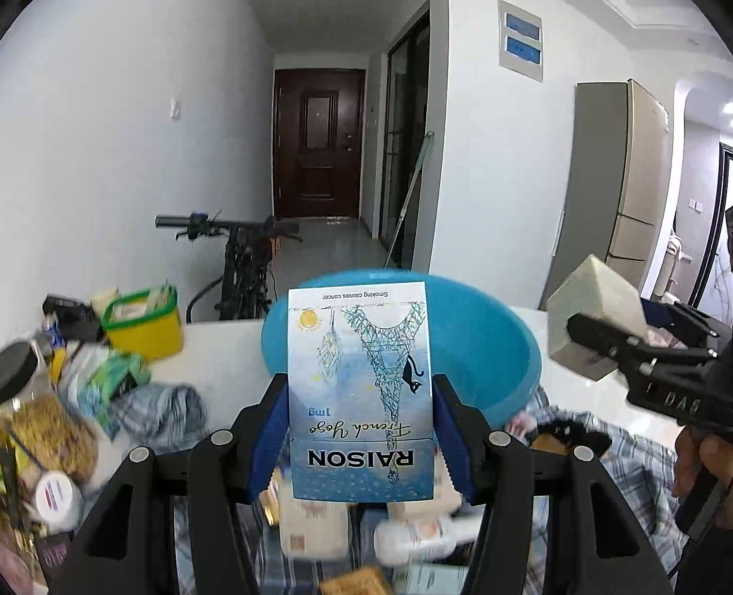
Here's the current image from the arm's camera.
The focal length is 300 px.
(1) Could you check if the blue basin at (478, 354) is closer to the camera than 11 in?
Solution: No
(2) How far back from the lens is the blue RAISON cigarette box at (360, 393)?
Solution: 4.2 in
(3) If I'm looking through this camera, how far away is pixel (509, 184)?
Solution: 59.7 in
